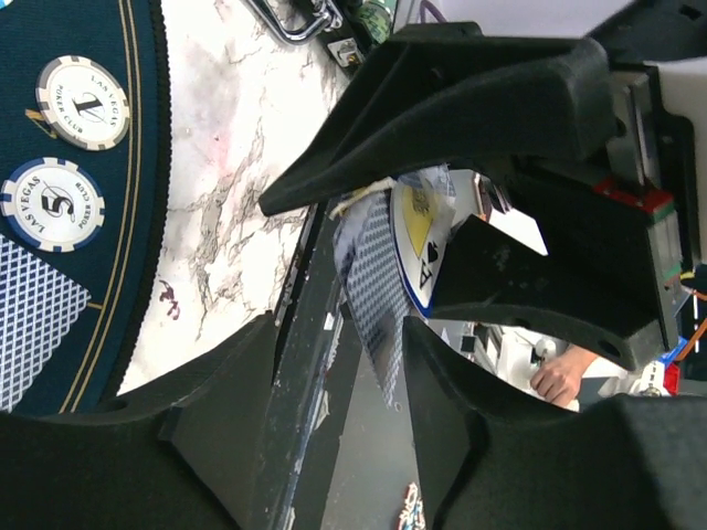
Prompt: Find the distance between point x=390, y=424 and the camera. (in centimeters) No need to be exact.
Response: 53cm

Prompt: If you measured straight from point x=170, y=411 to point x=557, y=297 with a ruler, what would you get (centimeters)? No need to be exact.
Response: 13cm

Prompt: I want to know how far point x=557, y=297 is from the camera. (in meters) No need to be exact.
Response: 0.15m

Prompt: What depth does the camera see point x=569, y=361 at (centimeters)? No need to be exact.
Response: 92cm

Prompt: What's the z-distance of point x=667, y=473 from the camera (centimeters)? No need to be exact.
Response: 3cm

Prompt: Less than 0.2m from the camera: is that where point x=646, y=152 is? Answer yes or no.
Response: yes

